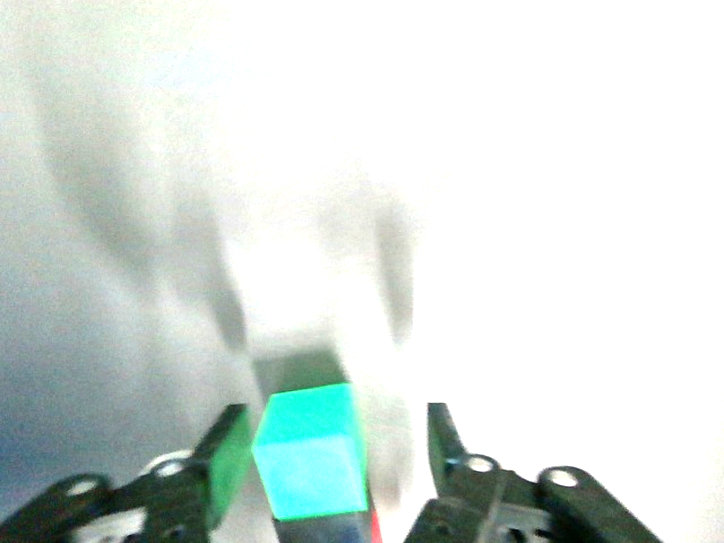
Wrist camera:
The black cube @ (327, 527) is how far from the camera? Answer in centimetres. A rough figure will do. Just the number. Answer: 15
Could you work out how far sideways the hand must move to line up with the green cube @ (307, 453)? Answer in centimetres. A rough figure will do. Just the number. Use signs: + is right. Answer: -1
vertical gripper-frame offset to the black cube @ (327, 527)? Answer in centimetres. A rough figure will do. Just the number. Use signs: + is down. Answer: 2
